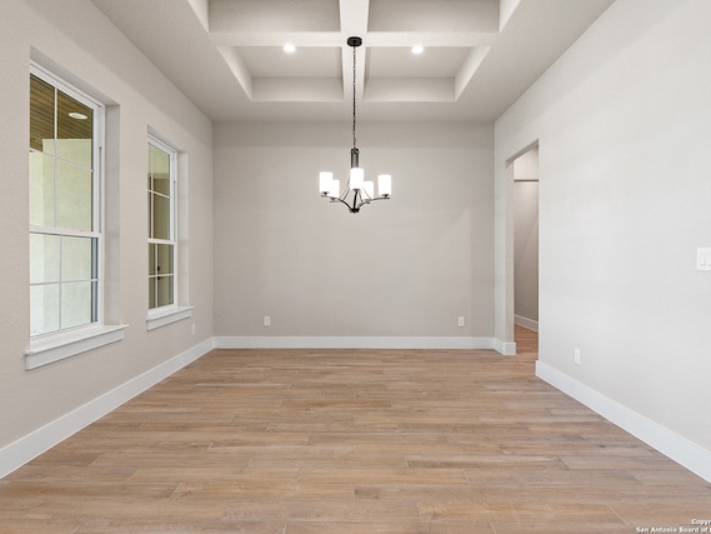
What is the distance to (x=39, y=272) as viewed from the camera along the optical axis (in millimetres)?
2801

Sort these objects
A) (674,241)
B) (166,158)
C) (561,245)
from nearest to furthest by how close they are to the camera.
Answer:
(674,241)
(561,245)
(166,158)

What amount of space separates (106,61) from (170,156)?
5.19 feet

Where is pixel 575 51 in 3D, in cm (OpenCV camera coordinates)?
(177, -174, 372)

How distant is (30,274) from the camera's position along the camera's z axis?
8.79 ft

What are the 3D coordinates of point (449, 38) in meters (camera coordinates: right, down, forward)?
(0.75, -1.85, 3.69)

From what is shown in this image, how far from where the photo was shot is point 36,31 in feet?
8.35

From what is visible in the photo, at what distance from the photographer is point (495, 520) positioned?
196 centimetres

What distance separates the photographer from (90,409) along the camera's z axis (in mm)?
3048

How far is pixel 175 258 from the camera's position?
16.3 ft

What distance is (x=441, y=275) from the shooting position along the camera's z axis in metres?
5.88

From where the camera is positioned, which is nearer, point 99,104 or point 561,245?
point 99,104

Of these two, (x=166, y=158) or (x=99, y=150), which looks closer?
(x=99, y=150)

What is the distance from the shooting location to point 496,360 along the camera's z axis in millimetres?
5156

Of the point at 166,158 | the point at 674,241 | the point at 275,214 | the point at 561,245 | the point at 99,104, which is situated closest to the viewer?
the point at 674,241

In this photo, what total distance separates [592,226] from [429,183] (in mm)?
2645

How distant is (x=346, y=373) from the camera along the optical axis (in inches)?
179

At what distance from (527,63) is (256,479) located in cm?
397

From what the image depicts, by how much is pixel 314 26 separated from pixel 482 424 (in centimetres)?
322

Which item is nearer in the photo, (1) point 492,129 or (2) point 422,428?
(2) point 422,428

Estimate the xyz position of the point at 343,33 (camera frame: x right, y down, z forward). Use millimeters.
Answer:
(-100, -1838, 3577)

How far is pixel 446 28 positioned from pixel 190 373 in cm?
388

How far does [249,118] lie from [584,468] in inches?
196
